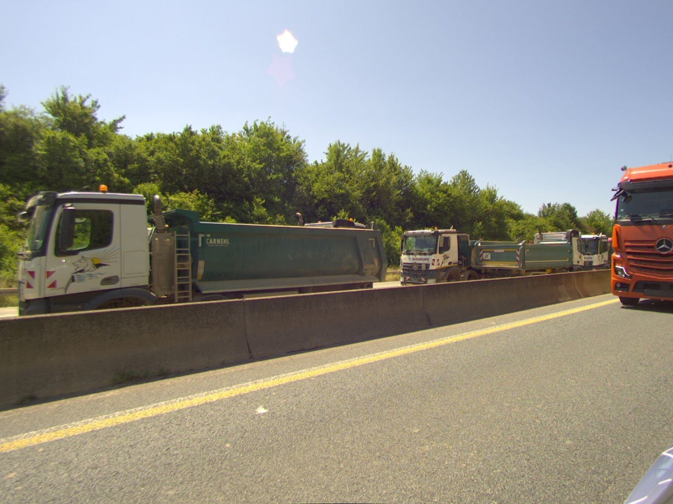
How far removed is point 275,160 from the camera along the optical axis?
37564 millimetres

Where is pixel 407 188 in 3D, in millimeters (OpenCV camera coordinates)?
(8827, -7527, 51422)

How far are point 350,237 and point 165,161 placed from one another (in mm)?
25542

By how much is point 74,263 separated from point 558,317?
983 cm

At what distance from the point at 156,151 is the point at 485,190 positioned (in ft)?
155

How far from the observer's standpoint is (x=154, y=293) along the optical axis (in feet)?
27.6

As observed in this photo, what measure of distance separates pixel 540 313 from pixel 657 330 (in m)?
2.42

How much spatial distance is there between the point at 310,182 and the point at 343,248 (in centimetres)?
2932

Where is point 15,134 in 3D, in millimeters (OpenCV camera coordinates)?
(-21951, -7775, 28726)

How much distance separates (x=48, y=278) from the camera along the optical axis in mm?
7230

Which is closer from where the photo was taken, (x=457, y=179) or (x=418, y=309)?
(x=418, y=309)

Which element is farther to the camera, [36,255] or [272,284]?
[272,284]

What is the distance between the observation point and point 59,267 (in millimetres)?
7357

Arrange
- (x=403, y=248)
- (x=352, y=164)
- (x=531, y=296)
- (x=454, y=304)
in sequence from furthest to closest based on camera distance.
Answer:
(x=352, y=164)
(x=403, y=248)
(x=531, y=296)
(x=454, y=304)

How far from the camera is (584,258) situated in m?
24.3

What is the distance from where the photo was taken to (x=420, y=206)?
5252 centimetres

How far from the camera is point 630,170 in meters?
11.2

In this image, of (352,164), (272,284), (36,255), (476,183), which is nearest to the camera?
(36,255)

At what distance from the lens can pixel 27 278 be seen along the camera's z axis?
714 cm

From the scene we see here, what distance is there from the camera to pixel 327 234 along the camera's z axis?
1101 centimetres

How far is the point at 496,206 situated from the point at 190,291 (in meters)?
58.4

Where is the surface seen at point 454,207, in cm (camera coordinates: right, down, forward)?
(1501, -548, 5269)
